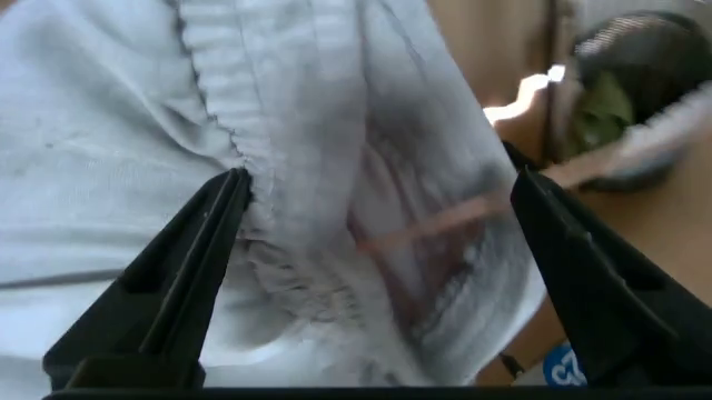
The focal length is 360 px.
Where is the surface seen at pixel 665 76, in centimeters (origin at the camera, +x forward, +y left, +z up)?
(107.3, -92.0, 35.2)

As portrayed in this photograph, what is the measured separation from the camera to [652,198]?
1052 millimetres

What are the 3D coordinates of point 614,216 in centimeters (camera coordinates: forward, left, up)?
(105.3, -75.8, -5.7)

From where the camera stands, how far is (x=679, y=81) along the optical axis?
1053mm

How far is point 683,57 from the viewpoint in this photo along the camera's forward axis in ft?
3.31

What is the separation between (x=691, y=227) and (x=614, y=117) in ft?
1.76

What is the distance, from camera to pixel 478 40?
1040mm

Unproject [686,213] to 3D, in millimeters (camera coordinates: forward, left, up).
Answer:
(1016, -933, -50)

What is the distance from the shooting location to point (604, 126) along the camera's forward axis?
2.436 ft

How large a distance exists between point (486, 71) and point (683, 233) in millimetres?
700

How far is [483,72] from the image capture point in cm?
100.6

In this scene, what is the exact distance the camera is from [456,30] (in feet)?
3.31

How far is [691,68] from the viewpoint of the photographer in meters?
1.00

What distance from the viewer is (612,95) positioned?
0.74 m
